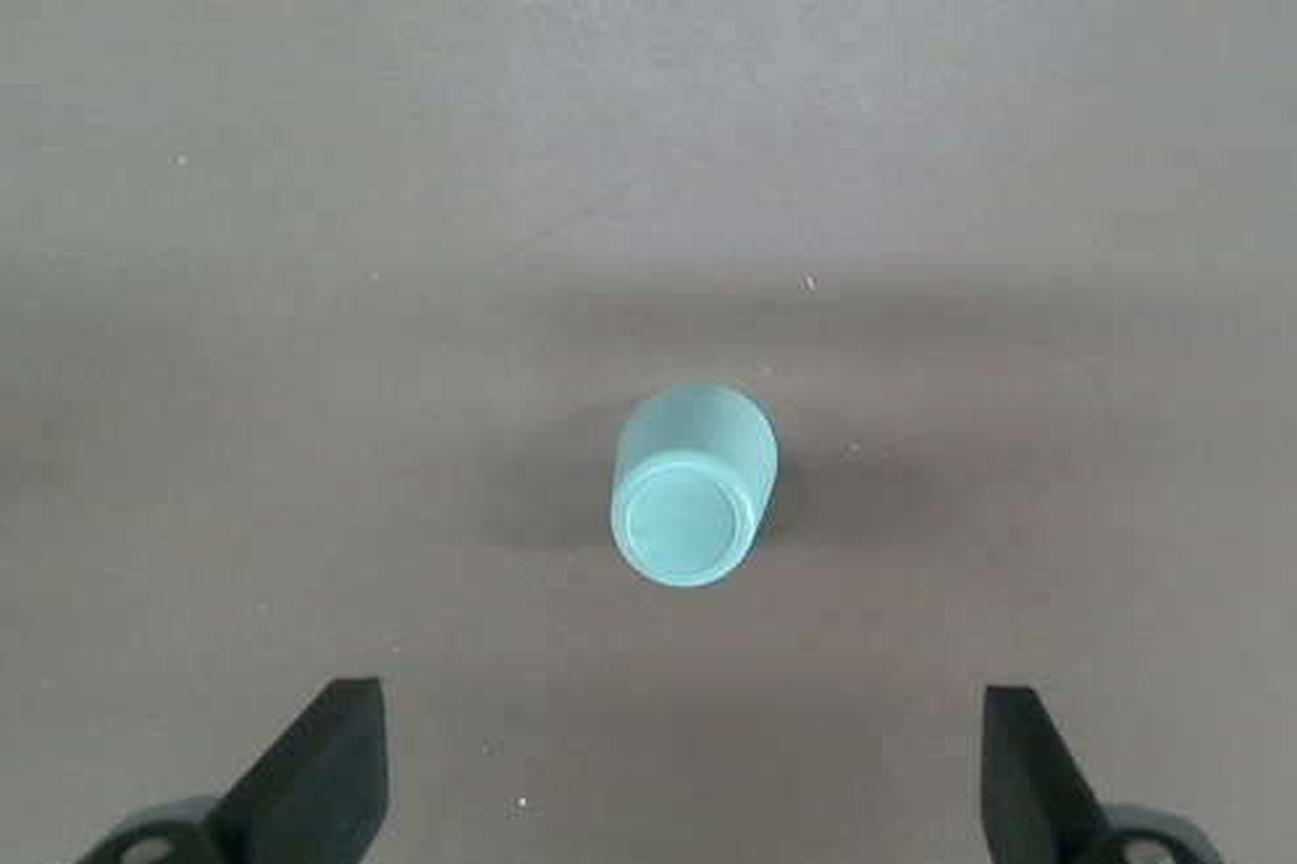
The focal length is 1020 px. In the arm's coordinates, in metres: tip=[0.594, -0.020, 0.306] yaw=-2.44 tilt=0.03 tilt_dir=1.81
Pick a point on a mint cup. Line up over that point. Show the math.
Mint cup: at (694, 492)
Spot straight below the gripper: (742, 372)
Offset right in the picture ~ -0.017 m
Offset up in the picture ~ -0.033 m
Picture right, in the arm's axes = (cos(yaw), sin(yaw)) = (cos(-2.44), sin(-2.44)) = (-0.764, -0.645)
Picture up, in the arm's axes = (-sin(yaw), cos(yaw)) = (0.645, -0.764)
Move = offset right * picture right + offset up * picture up = -0.017 * (-0.764, -0.645) + (-0.033) * (0.645, -0.764) = (-0.008, 0.036) m
New position = tip + move = (0.594, -0.020) + (-0.008, 0.036) = (0.586, 0.016) m
Length of the move = sqrt((-0.008)**2 + 0.036**2) = 0.037 m
Lined up already (within 0.02 m)? 0.037 >= 0.02, so no
